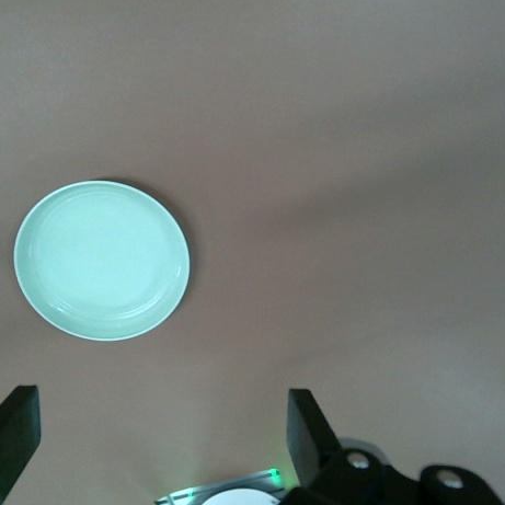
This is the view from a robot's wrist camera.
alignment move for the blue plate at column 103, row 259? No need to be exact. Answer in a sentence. The horizontal and vertical correction to target the blue plate at column 103, row 259 is 9 cm to the left and 0 cm up.
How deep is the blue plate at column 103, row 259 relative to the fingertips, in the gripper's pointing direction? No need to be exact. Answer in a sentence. Moving straight along its axis, the tool tip reaches the level of the blue plate at column 103, row 259 after 34 cm.
